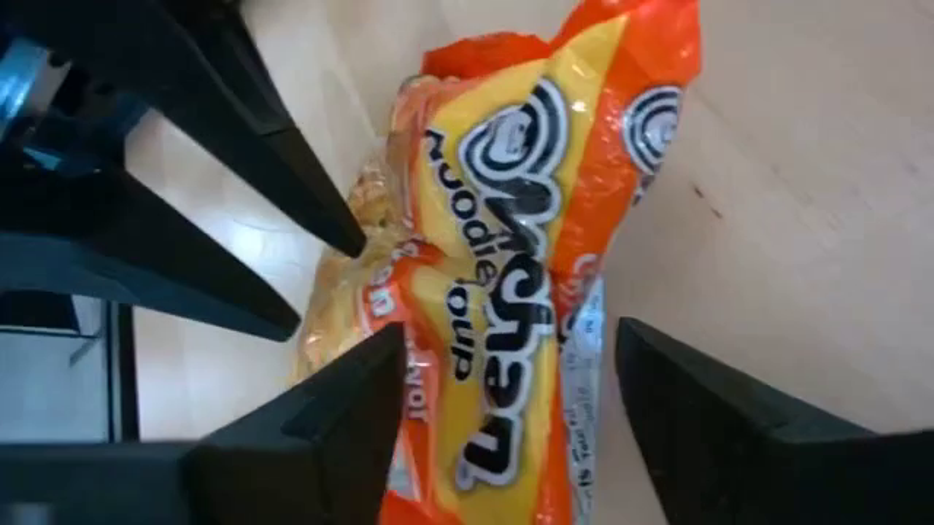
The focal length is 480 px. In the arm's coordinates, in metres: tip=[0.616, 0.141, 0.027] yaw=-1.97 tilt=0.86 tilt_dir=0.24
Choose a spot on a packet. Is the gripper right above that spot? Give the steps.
Packet: at (526, 219)
Where the gripper would land: (513, 343)
Error right in the image: about 0.017 m
Error up in the image: about 0.018 m
Image right, in the arm's axes = (cos(yaw), sin(yaw)) = (cos(-1.97), sin(-1.97)) = (-0.389, -0.921)
Image up, in the arm's axes = (-sin(yaw), cos(yaw)) = (0.921, -0.389)
Move = error right * image right + error up * image up = 0.017 * (-0.389, -0.921) + 0.018 * (0.921, -0.389) = (0.010, -0.023) m
Goal = tip + move = (0.616, 0.141) + (0.010, -0.023) = (0.626, 0.118) m
Distance to move = sqrt(0.010^2 + (-0.023)^2) = 0.025 m
Lined up (within 0.02 m)? 0.025 >= 0.02, so no
